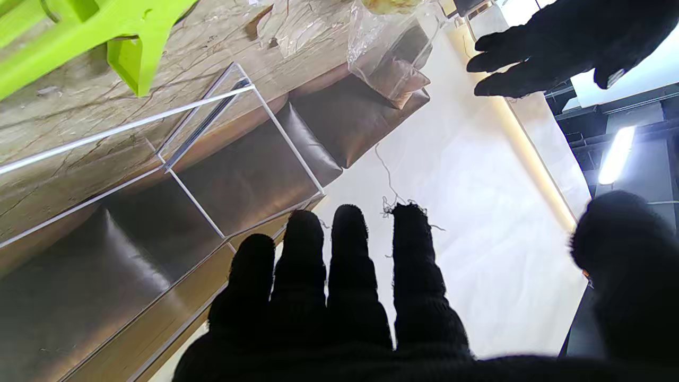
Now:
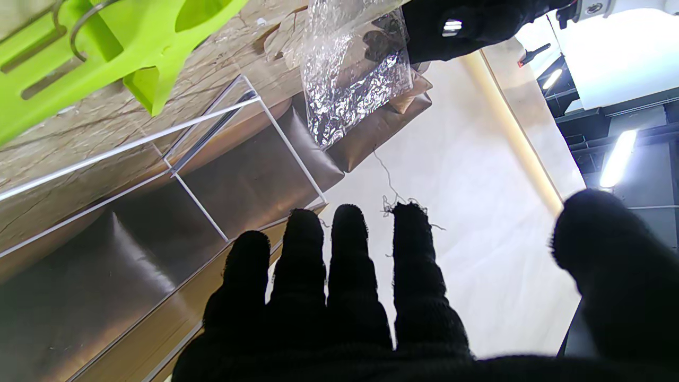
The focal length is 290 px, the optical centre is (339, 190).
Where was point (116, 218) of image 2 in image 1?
[109, 216]
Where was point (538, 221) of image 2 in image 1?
[538, 218]
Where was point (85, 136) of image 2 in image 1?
[70, 123]
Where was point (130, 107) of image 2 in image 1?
[117, 92]
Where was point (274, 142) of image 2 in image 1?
[272, 137]
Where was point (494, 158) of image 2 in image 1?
[493, 154]
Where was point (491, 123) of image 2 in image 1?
[490, 119]
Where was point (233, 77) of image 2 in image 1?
[226, 65]
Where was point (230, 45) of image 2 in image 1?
[221, 26]
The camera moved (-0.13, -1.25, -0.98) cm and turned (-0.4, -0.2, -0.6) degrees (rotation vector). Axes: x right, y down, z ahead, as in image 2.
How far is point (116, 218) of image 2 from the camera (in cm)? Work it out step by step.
Match in image 1: (109, 216)
Lens distortion: small
With the camera's turn undone = (109, 216) rotated by (0.4, 0.2, 0.6) degrees = (111, 211)
Shift in y = 211 - 218 = -7 px, too small to triangulate
Estimated depth ≈ 48.0 cm
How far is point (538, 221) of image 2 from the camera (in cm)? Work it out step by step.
Match in image 1: (538, 218)
Lens distortion: small
With the camera's turn undone = (538, 218) rotated by (0.4, 0.2, 0.6) degrees = (539, 218)
Shift in y = 218 - 221 = -3 px, too small to triangulate
Estimated depth ≈ 93.4 cm
